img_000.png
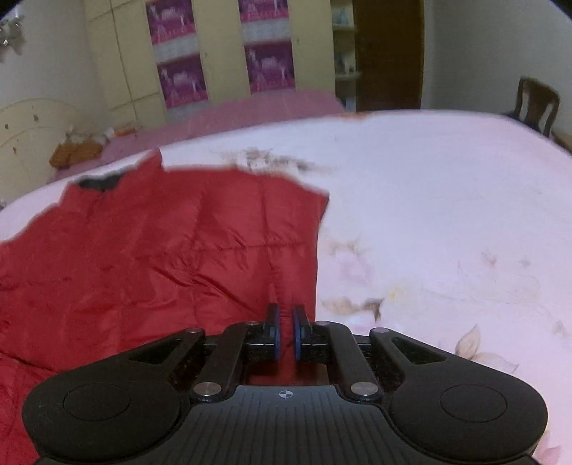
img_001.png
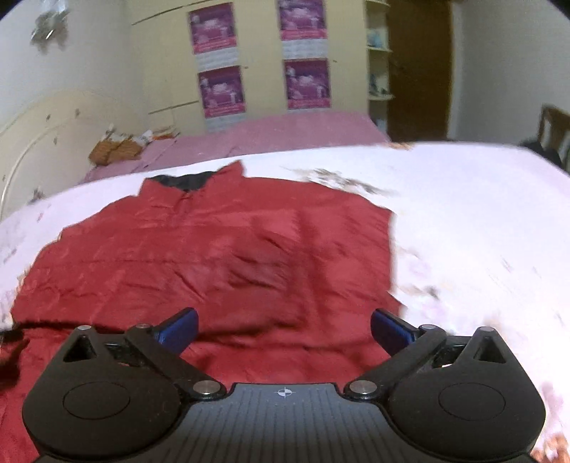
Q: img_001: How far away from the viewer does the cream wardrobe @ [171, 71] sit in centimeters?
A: 177.6
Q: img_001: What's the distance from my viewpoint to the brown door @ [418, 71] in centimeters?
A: 213.8
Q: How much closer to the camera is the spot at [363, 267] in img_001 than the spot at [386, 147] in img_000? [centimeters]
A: 10.2
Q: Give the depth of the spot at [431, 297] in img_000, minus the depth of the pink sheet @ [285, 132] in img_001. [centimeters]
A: -146.3
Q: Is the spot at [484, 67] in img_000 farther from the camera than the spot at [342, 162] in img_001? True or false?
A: true
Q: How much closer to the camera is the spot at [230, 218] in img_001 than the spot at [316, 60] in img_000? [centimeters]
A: 152.4
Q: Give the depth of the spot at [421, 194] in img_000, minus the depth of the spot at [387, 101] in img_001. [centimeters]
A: -214.6
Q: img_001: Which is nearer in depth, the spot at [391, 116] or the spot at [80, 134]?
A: spot at [80, 134]
